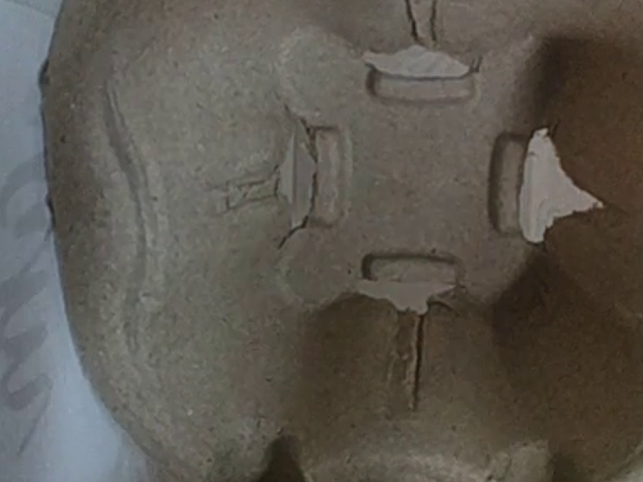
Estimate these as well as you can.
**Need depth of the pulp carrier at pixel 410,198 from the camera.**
10.4 cm

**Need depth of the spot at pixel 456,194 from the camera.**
10.2 cm

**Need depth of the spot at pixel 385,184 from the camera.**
10.4 cm

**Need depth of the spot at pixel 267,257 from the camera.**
10.6 cm

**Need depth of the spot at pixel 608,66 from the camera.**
7.5 cm

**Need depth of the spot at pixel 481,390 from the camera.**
9.4 cm

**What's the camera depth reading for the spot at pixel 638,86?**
7.1 cm

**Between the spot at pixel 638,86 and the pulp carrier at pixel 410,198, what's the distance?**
4.6 cm

